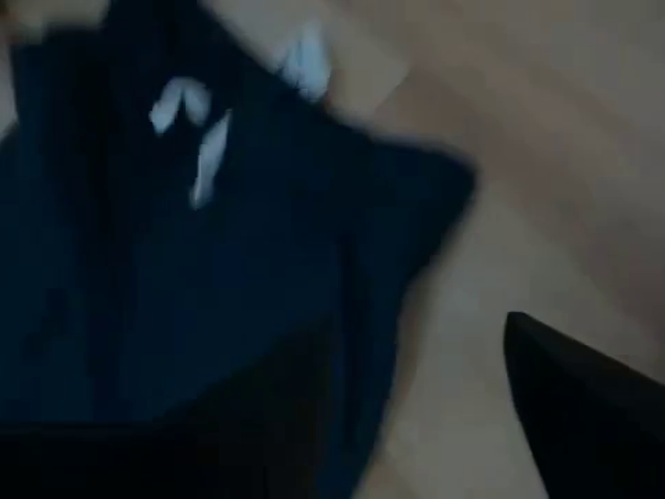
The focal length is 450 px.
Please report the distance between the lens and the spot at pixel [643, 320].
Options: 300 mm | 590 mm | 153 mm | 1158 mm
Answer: 153 mm
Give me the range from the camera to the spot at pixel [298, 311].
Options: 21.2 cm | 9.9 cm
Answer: 21.2 cm
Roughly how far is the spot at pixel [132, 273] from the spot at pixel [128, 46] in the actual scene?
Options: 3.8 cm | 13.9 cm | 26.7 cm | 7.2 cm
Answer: 13.9 cm
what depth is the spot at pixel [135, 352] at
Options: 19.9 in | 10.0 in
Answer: 10.0 in
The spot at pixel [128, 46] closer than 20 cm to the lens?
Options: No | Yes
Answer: No
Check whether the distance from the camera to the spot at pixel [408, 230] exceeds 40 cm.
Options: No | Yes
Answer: No
